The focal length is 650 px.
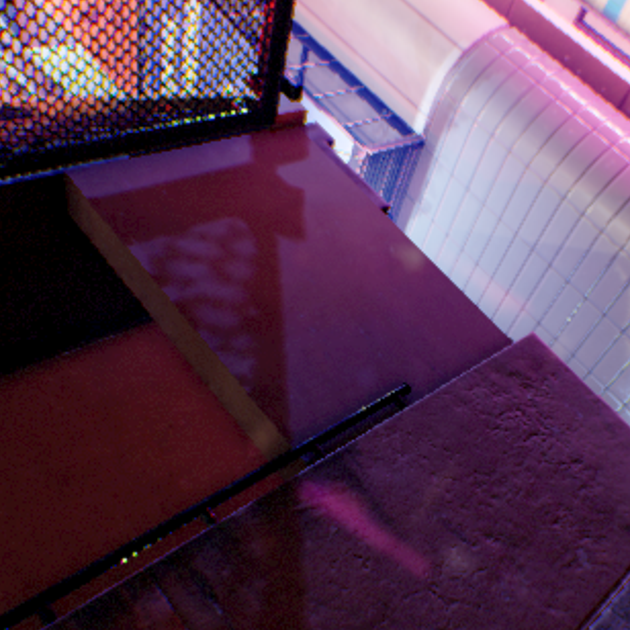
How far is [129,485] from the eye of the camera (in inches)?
143

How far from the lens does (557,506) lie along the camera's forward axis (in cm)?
242

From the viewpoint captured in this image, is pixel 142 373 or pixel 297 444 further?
pixel 142 373

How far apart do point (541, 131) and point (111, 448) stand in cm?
546

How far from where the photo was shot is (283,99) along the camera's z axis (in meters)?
3.97

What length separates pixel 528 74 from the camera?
7.18m

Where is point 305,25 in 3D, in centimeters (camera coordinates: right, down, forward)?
(-3, -372, 917)

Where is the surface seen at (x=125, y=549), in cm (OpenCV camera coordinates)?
(-57, 74, 211)

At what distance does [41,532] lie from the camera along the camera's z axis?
3389 millimetres

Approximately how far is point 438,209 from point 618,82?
2513mm

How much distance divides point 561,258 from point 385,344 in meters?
4.76

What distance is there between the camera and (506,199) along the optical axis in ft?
24.2

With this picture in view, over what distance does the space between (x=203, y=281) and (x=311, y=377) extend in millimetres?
665

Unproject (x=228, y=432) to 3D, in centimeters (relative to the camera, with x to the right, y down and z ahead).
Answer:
(-48, 71, 394)

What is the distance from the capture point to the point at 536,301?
7.49 meters

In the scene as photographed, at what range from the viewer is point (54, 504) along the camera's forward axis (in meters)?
3.50

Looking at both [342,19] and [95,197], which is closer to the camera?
[95,197]

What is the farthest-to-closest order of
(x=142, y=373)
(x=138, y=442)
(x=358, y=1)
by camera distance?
(x=358, y=1)
(x=142, y=373)
(x=138, y=442)

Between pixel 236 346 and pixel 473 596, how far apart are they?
1389 millimetres

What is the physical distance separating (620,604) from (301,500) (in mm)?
1261

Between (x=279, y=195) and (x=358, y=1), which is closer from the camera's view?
(x=279, y=195)

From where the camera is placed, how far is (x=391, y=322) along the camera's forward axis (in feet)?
10.2

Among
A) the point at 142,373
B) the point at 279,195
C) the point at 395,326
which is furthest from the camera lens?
the point at 142,373
